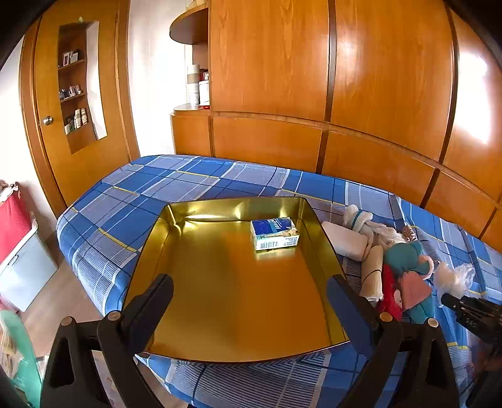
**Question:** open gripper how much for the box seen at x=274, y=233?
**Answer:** 2.0 inches.

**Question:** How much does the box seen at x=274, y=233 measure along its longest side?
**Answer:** 3.0 inches.

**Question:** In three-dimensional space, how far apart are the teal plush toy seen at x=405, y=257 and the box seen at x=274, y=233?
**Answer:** 8.6 inches.

